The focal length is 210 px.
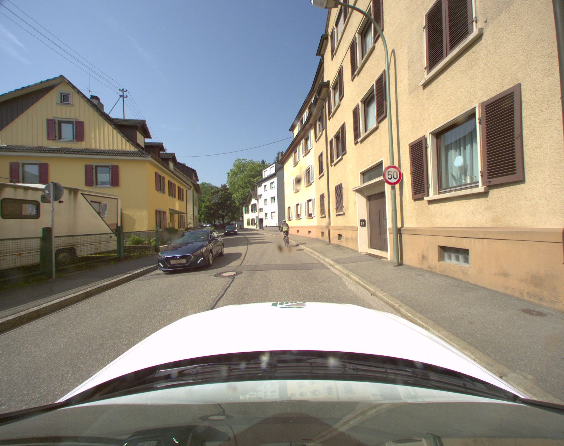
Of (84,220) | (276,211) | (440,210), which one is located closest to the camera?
(440,210)

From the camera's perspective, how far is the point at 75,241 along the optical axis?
8596mm

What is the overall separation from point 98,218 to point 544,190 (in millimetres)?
13997

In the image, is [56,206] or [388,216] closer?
[388,216]

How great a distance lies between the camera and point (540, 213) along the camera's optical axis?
3.14m

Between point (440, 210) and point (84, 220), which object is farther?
point (84, 220)

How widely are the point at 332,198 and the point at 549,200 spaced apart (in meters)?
9.86

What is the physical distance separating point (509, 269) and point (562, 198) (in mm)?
1284

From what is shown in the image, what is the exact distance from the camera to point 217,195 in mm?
62579

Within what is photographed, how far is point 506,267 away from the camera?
3.53 meters

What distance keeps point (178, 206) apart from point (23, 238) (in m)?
14.7

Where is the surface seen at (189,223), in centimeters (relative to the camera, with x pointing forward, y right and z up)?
(2257, -1035, -14)

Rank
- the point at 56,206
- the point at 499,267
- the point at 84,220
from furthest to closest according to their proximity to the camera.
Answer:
the point at 84,220
the point at 56,206
the point at 499,267

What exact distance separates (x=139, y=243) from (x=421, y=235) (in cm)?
1461

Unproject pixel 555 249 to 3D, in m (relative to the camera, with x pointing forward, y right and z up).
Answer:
(2.89, 3.69, -0.37)

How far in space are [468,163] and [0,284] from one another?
12.8 m

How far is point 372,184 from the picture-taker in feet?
26.3

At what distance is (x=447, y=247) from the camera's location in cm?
491

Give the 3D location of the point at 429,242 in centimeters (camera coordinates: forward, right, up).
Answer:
(516, 351, -51)

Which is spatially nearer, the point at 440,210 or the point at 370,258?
the point at 440,210

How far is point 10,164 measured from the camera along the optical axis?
1211cm

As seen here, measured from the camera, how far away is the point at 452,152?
506 cm

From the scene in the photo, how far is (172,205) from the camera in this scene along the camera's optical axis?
1846cm
